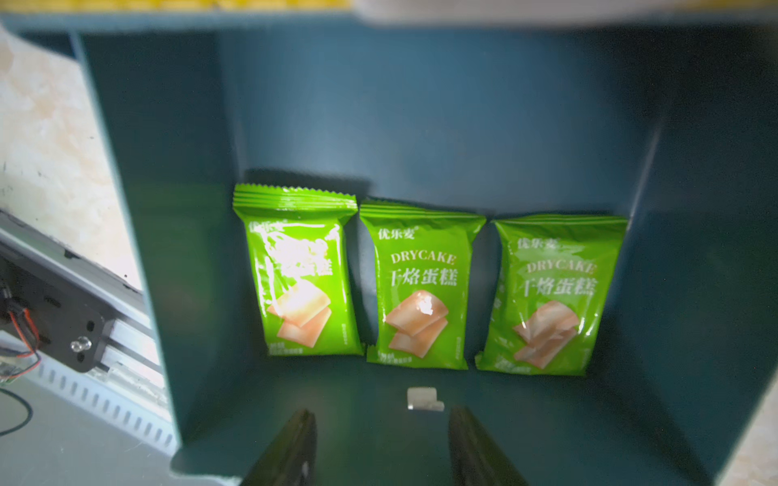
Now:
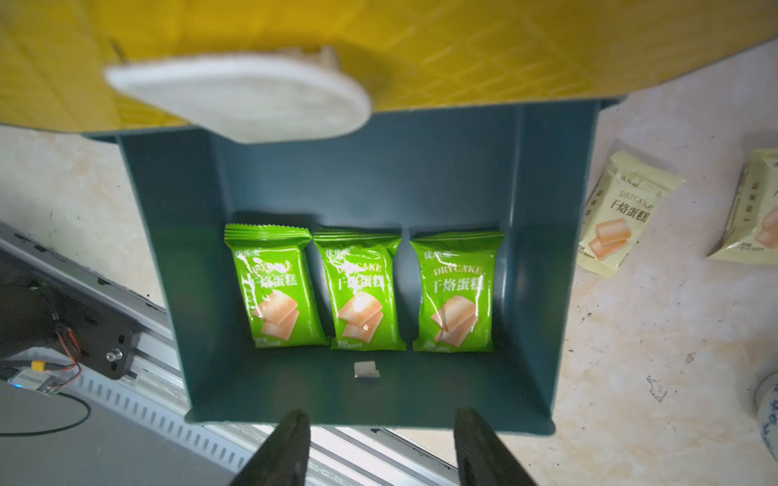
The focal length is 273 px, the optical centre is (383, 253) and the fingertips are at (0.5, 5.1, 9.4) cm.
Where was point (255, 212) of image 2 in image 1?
[279, 171]
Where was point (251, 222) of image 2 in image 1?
[272, 183]
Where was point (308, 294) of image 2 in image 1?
[346, 288]
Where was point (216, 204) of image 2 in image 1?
[224, 157]
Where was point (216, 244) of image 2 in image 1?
[222, 211]
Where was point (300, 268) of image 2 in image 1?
[338, 252]
